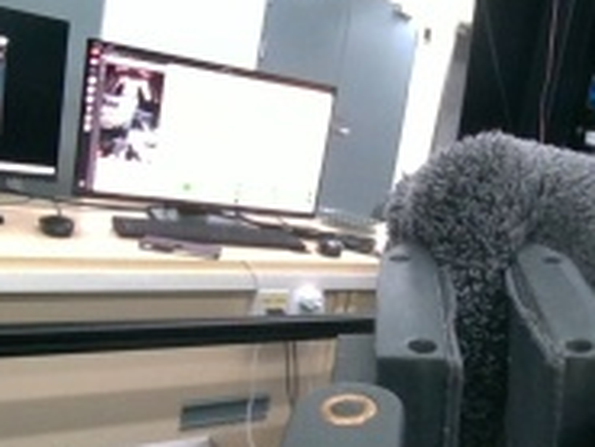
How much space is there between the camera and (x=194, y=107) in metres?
1.75

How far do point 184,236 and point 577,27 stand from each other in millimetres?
961

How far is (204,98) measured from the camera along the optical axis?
1.76 meters

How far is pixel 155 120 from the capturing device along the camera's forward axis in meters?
1.73

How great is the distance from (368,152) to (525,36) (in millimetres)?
4322

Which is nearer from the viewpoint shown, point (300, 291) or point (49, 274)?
point (49, 274)

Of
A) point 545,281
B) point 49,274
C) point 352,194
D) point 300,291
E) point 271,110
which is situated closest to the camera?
point 545,281

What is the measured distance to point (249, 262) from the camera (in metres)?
1.53

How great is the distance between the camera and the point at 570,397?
0.07m

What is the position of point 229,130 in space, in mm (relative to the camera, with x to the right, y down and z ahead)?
(-159, -230, 1798)

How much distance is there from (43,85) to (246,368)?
0.77m

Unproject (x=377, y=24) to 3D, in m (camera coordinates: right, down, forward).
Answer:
(0.651, -1.566, 5.546)

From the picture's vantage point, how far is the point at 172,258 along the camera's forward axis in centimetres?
145.4

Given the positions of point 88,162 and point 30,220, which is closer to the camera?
point 30,220

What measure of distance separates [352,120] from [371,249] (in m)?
3.85

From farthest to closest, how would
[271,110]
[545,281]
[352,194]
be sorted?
1. [352,194]
2. [271,110]
3. [545,281]

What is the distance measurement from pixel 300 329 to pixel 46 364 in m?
0.51

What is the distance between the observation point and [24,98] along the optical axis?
64.13 inches

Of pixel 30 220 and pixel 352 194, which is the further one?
pixel 352 194

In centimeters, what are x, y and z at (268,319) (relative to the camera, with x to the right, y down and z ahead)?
(-4.5, 16.5, 120.3)

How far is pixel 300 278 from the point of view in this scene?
5.118 feet

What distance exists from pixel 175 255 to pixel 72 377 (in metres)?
0.31

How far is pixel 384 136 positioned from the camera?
5.76m
